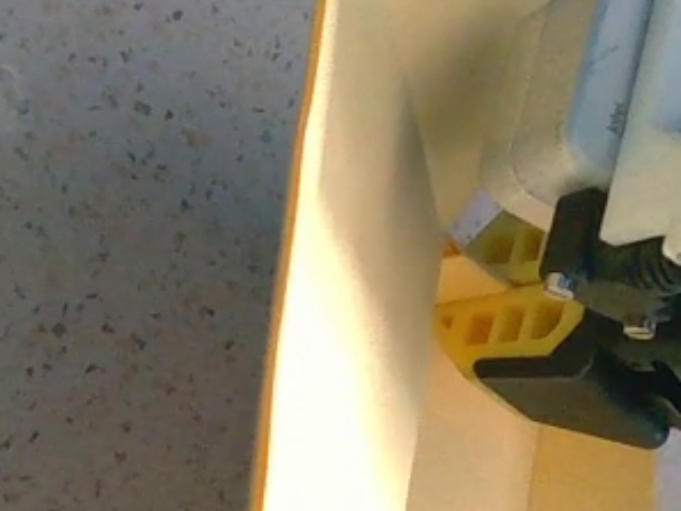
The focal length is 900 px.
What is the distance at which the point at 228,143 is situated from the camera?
235mm

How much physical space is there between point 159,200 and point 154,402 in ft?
0.161

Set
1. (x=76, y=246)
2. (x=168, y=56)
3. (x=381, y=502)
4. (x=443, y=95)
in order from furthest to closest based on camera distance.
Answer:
(x=168, y=56) > (x=76, y=246) > (x=443, y=95) > (x=381, y=502)

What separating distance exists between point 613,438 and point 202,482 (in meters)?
0.105

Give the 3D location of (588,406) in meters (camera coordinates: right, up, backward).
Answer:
(0.058, -0.036, -0.217)

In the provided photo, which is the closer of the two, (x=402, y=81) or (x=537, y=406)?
(x=402, y=81)

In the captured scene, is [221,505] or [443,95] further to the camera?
[221,505]

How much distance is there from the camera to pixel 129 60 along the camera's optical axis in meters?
0.216

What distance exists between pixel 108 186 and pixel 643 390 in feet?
0.438

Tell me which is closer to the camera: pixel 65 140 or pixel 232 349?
pixel 65 140

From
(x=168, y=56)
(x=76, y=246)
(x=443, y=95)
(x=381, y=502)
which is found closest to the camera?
(x=381, y=502)

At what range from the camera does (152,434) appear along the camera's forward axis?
0.205 meters

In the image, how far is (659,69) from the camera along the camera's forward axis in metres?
0.152

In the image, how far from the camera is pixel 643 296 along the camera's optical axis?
165 mm

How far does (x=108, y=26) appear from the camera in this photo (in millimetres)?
213

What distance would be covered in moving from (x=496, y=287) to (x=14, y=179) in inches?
4.82

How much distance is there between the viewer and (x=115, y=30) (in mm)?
214

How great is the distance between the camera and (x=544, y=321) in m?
0.220

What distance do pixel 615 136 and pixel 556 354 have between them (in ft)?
0.238

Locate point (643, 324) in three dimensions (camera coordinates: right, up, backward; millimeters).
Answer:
(58, -14, -180)

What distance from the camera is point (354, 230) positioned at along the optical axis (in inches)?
5.18

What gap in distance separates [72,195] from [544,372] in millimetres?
115

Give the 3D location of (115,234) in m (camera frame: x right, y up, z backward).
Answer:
(-0.053, 0.005, -0.206)
